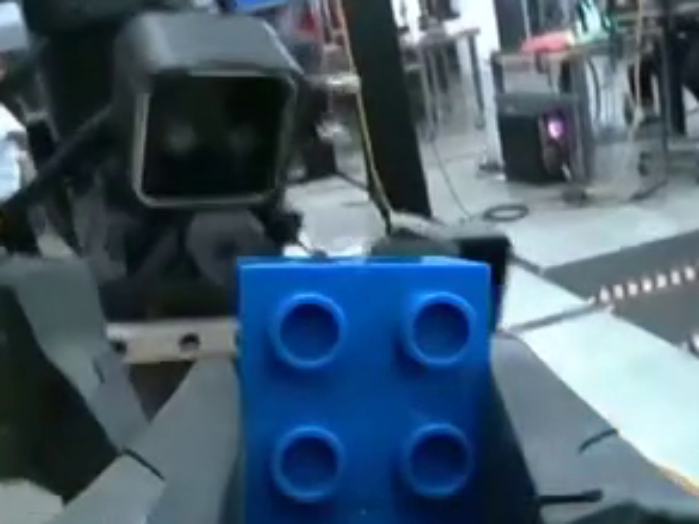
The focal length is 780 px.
Q: Tell me the distance from the viewpoint to the spot at (240, 223).
a: 0.414 meters
b: 0.231 meters
A: b
Q: For this image, determine the depth of the spot at (659, 348).
a: 0.632 meters
b: 1.362 meters
c: 6.340 meters
d: 2.939 meters
A: d
Q: Which object lies further away from the lens, the spot at (204, 44) or the spot at (56, 72)?
a: the spot at (56, 72)
b: the spot at (204, 44)
A: a
Q: Tell me the distance from the viewpoint to the spot at (152, 151).
a: 0.672 meters
b: 0.379 meters
c: 0.213 meters
A: c
Q: Is the spot at (558, 214) further back in the scene than the spot at (226, 312)?
a: No
b: Yes
A: b
Q: How far is it from the spot at (56, 72) over to the spot at (558, 214)?
a: 0.485 meters
b: 2.194 meters
c: 1.031 meters
d: 4.666 meters
A: d
